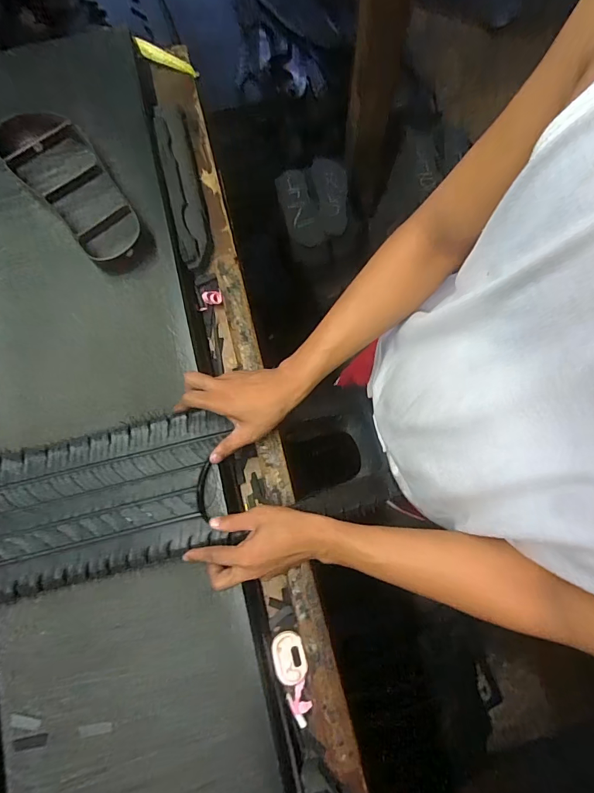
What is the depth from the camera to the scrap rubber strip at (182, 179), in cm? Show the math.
Edge pixels: (164, 106), (200, 271)
Actual size parallel to the image plane ≈ 26.9 cm
Size in the image = √((200 - 164)² + (271 - 106)²) = 169 px
Focal length ≈ 390 px
Distance from the camera = focal length × actual size / size in the image = 390 × 26.9 / 169 = 62.1 cm
